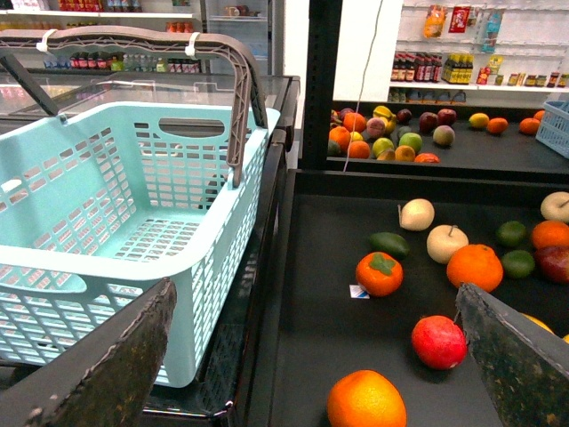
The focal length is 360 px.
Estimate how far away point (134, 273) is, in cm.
21.3
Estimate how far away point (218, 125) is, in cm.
59.1
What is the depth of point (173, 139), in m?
0.551
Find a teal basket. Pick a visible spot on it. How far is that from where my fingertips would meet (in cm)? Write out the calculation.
Where the fingertips would meet: pixel (314, 291), depth ≈ 10.2 cm
Teal basket: pixel (554, 128), depth ≈ 138.4 cm
Ahead = object depth − fingertip depth = 138.4 − 10.2 = 128.2 cm
Right of the fingertips ≈ 105.9 cm
Down from the fingertips ≈ -37.0 cm
Straight-line distance = √(ahead² + right² + down²) = √(128.2² + 105.9² + (-37.0)²) = 170.3 cm
